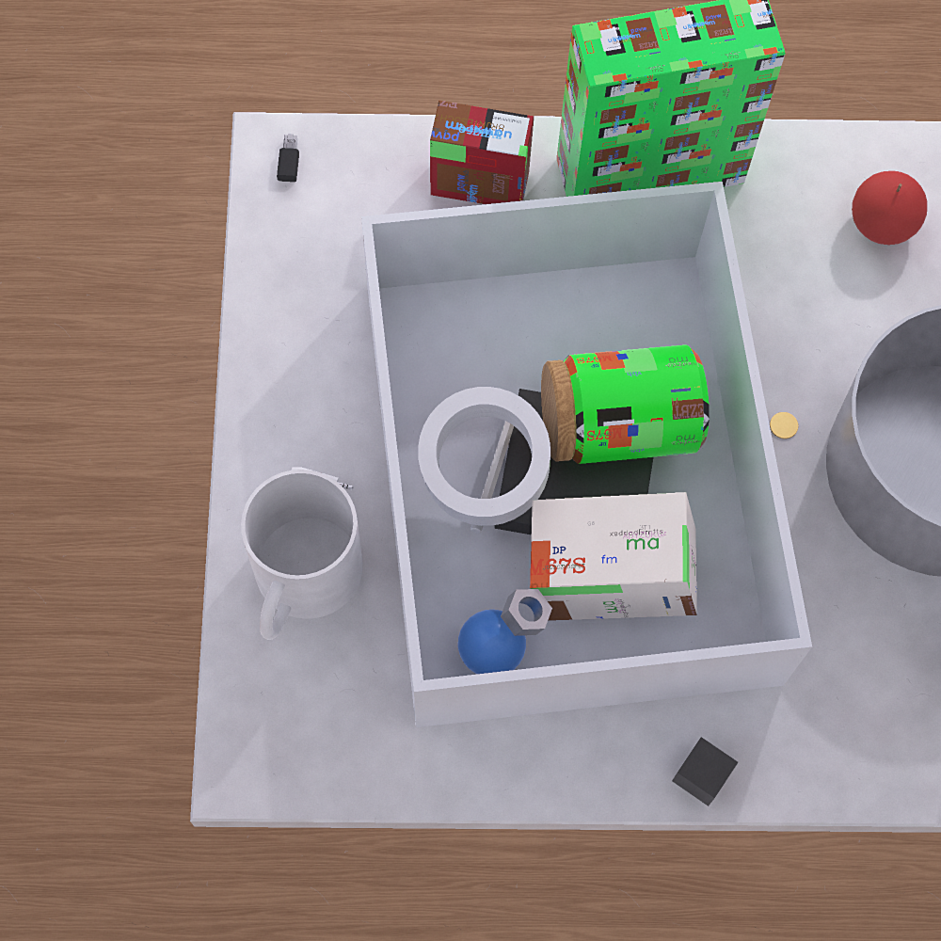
pixel column 358, row 444 → the mug at column 301, row 542 length: 0.10 m
the plug at column 288, row 159 depth estimate: 1.60 m
camera range to the mug at column 301, row 542: 1.47 m
pixel column 645, row 30 depth (from camera): 1.42 m
